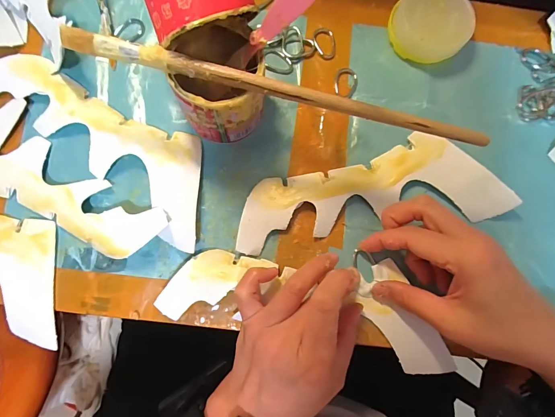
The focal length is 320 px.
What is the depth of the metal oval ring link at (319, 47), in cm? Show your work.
Edge pixels: (319, 28), (330, 59)
True size parallel to the image plane ~ 3.0 cm
Size in the image = sqrt((330 - 319)**2 + (59 - 28)**2) = 33 px
Distance from the camera = focal length * true size / size in the image = 320 * 3.0 / 33 = 29.1 cm
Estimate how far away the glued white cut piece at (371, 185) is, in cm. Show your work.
Edge pixels: (236, 237), (517, 194)
True size parallel to the image plane ~ 23.3 cm
Size in the image = sqrt((517 - 236)**2 + (237 - 194)**2) = 284 px
Distance from the camera = focal length * true size / size in the image = 320 * 23.3 / 284 = 26.3 cm
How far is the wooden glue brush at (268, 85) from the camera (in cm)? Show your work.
Edge pixels: (59, 36), (488, 136)
True size parallel to the image plane ~ 26.8 cm
Size in the image = sqrt((488 - 59)**2 + (136 - 36)**2) = 441 px
Distance from the camera = focal length * true size / size in the image = 320 * 26.8 / 441 = 19.4 cm
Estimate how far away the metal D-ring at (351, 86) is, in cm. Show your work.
Edge pixels: (347, 67), (347, 97)
True size parallel to the image plane ~ 2.6 cm
Size in the image = 97 - 67 = 30 px
Distance from the camera = focal length * true size / size in the image = 320 * 2.6 / 30 = 27.7 cm
